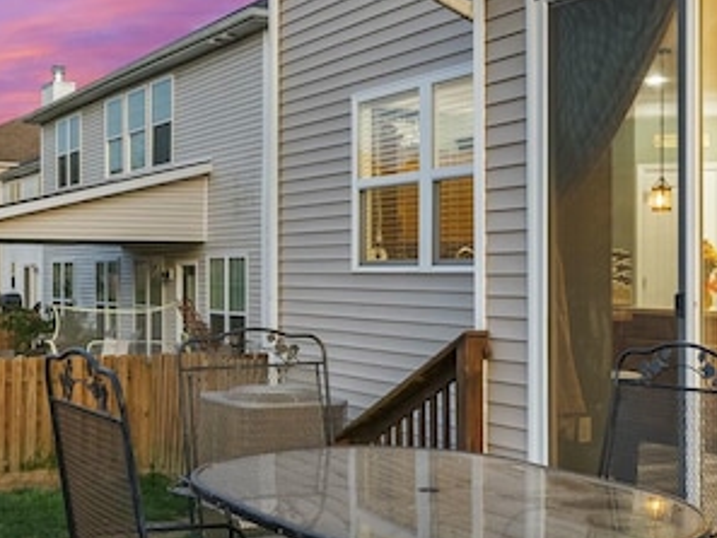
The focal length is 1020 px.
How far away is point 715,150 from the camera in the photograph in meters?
3.88

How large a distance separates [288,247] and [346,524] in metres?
6.36

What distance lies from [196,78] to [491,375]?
28.4ft

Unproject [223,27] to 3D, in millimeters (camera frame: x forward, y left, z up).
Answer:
(11223, 1481, 2650)

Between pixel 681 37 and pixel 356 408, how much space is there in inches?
177

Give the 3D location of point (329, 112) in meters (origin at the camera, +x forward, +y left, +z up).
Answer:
(8.03, 0.23, 1.24)

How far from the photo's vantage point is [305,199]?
8.33 meters

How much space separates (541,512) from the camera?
2402mm

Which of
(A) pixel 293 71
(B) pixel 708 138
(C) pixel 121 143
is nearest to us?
(B) pixel 708 138

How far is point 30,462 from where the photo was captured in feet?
29.7

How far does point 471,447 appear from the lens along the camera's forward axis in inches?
186

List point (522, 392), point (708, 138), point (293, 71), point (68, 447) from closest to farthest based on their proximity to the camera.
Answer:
1. point (68, 447)
2. point (708, 138)
3. point (522, 392)
4. point (293, 71)

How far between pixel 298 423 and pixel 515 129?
5.54 ft

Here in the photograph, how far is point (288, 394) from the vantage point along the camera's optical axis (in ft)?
19.3

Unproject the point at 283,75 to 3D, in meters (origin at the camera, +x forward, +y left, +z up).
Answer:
(8.72, 0.64, 1.65)

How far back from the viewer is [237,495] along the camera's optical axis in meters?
2.59

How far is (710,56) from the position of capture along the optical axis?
3.83 meters

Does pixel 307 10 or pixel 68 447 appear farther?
pixel 307 10

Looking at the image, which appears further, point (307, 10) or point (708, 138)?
point (307, 10)

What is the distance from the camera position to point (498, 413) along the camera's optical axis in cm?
476

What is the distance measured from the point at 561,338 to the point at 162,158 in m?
10.1

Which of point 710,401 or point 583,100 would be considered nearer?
point 710,401

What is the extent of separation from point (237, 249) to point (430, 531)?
9.84 meters
